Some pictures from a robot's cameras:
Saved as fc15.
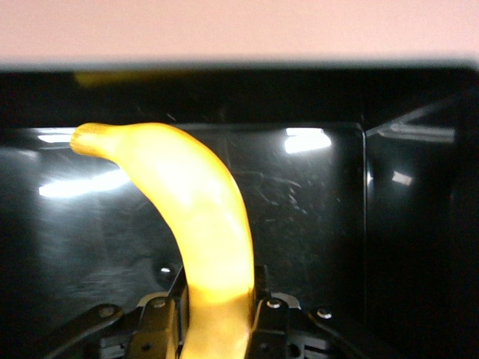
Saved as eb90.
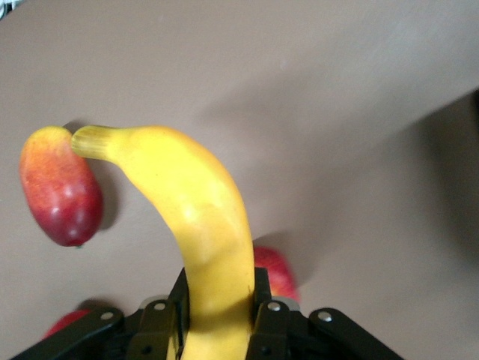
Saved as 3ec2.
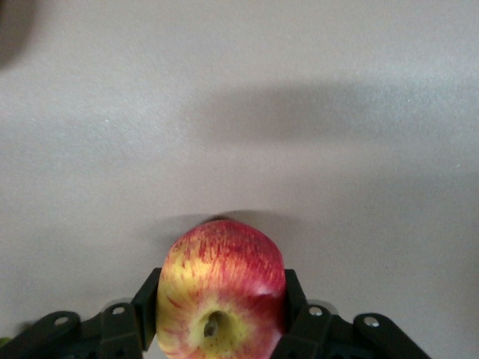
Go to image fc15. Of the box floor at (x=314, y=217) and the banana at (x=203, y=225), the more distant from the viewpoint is the box floor.
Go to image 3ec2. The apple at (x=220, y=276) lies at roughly 12.4 centimetres from the camera.
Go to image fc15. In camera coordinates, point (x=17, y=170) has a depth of 21.0 centimetres.
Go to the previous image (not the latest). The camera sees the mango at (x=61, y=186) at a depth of 27.1 centimetres.
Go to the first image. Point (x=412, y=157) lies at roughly 16.7 centimetres from the camera.
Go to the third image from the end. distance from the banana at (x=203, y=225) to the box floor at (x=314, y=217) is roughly 11.1 centimetres
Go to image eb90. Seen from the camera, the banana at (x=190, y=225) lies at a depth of 12.8 centimetres.
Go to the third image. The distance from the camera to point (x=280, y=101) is 16.3 centimetres.
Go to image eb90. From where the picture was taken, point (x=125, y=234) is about 32.7 centimetres away.
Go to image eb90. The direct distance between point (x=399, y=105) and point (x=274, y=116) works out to 12.1 centimetres.
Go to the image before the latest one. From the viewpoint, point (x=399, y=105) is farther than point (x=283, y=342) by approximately 19.0 centimetres.
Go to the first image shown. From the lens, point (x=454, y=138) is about 13.5 centimetres away.
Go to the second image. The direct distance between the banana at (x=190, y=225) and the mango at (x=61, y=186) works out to 20.7 centimetres.
